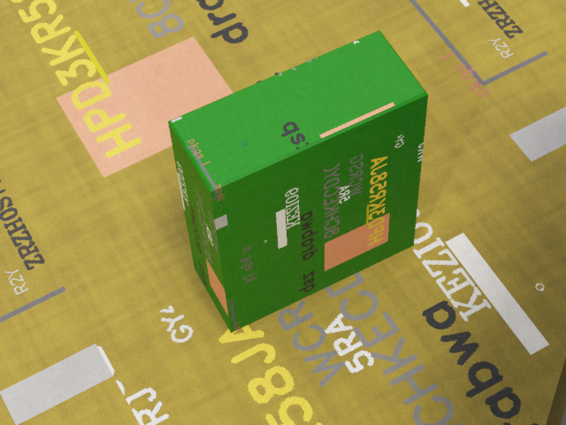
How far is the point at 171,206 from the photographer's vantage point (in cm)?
48.4

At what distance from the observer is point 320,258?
1.455 ft

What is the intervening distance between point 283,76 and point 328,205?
0.152ft

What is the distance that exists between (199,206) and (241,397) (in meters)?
0.07

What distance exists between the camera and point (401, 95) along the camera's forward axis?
39.5 centimetres

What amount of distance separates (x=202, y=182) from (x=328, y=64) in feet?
0.19

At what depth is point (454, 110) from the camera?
0.50 m

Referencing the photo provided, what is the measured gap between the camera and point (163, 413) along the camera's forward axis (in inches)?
17.26

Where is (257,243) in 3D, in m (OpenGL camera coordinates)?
(-0.008, -0.010, -0.415)

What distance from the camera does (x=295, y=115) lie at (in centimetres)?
39.2

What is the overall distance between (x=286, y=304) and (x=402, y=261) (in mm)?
46

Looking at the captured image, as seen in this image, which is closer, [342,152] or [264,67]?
[342,152]

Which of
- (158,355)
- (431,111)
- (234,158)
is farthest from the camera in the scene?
(431,111)

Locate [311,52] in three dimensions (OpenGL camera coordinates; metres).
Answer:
(0.012, 0.065, -0.523)

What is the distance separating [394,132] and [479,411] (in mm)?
102

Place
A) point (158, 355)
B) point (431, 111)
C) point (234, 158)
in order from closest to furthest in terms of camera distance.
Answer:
point (234, 158) < point (158, 355) < point (431, 111)

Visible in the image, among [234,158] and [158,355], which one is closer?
[234,158]

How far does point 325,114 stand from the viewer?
39.2 cm

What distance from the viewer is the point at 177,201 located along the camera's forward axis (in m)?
0.49

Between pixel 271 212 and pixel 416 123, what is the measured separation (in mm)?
53

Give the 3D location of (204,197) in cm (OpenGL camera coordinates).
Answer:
(-2.4, 0.5, -39.0)

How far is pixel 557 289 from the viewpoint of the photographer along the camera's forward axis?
1.507 feet
